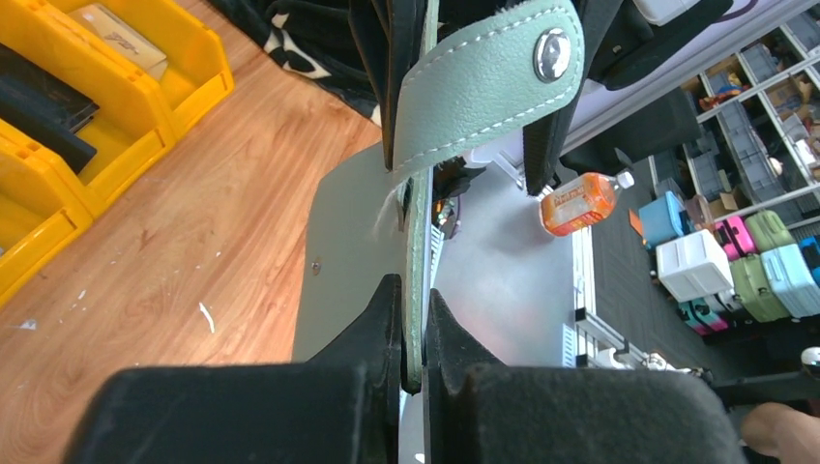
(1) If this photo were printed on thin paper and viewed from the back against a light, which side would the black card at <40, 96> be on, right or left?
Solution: right
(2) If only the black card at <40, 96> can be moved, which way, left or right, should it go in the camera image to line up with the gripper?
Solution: right
